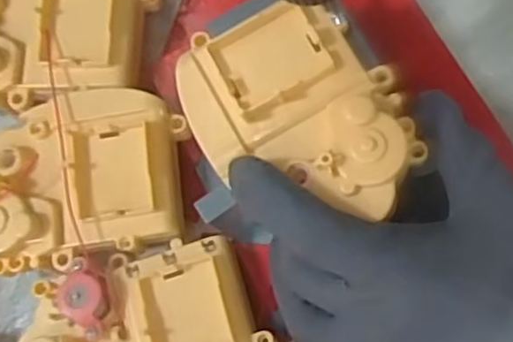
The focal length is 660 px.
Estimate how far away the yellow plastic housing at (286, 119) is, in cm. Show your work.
Edges: (179, 102), (407, 102)
Actual size ≈ 8.6 cm
Size in the image = 407 − 179 = 228 px
Distance from the camera = focal length × actual size ÷ size in the image = 660 × 8.6 ÷ 228 = 24.9 cm
